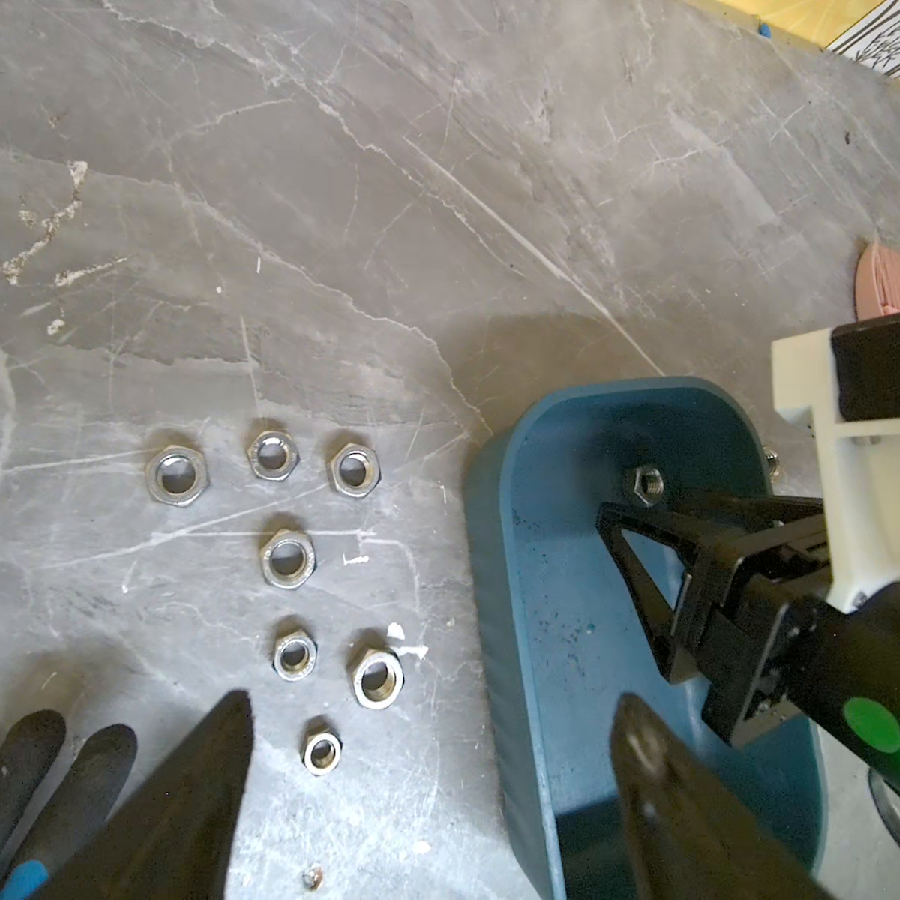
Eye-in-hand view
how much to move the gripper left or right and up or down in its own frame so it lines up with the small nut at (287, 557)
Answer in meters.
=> Go 0.064 m to the left and 0.067 m down.
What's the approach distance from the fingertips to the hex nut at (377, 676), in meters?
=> Looks like 0.106 m.
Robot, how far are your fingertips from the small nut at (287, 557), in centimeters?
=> The gap is 15.6 cm.
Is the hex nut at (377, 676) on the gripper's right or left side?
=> left
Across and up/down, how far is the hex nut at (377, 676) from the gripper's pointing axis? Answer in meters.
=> In gripper coordinates, pointing the fingers straight at the hex nut at (377, 676) calls for a shift of 0.022 m to the left and 0.119 m down.
